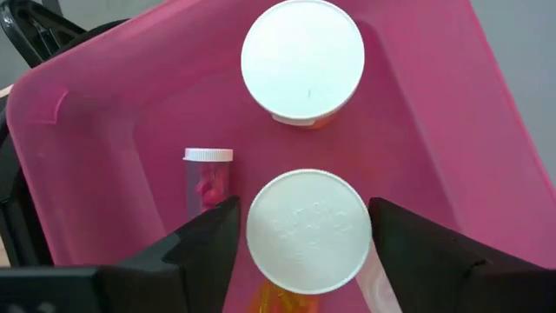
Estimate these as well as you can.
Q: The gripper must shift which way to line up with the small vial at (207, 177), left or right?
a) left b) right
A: a
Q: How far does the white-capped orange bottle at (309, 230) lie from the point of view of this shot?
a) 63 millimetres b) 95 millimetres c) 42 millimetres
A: b
